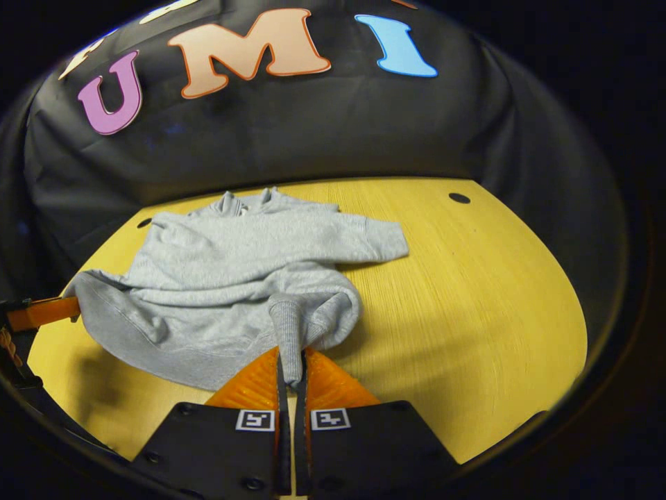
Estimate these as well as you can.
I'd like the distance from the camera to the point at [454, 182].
21.9 in
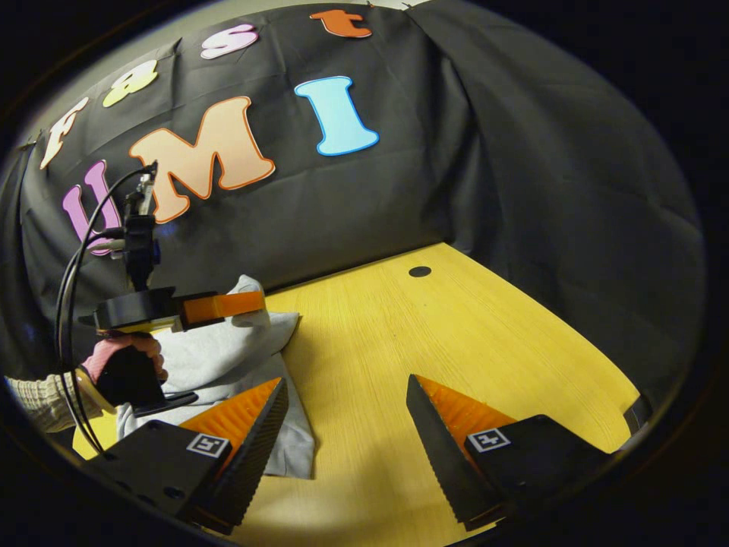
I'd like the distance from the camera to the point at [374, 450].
7.7 in
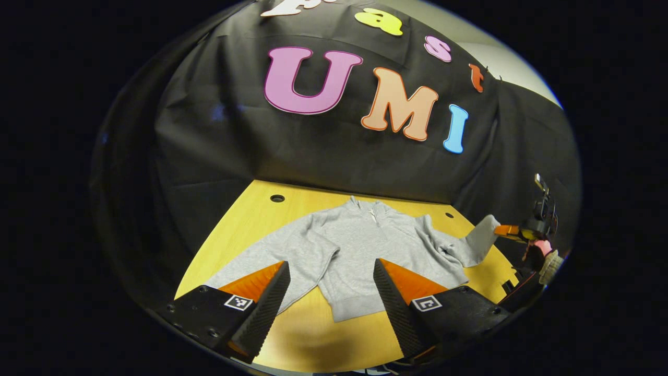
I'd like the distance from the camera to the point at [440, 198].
31.0 in
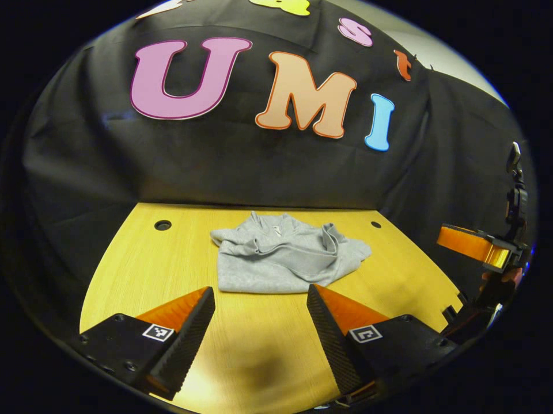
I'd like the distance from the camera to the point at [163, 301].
10.0 in
